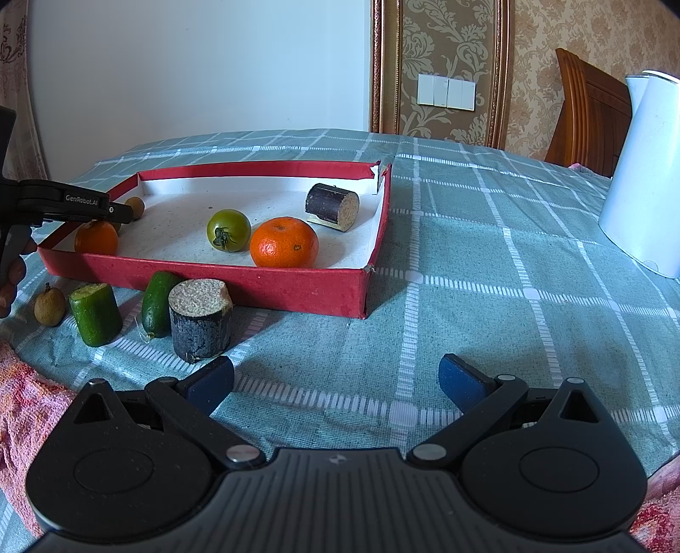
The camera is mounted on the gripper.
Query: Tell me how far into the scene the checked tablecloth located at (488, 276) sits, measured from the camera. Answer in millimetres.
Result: around 220 millimetres
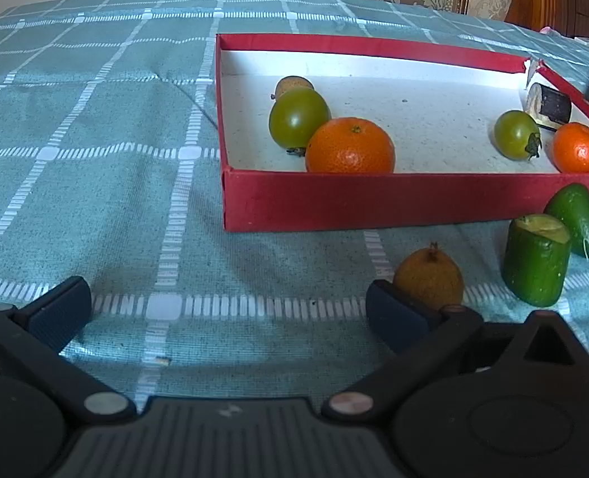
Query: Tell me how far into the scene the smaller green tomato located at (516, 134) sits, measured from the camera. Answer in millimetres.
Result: around 242 millimetres
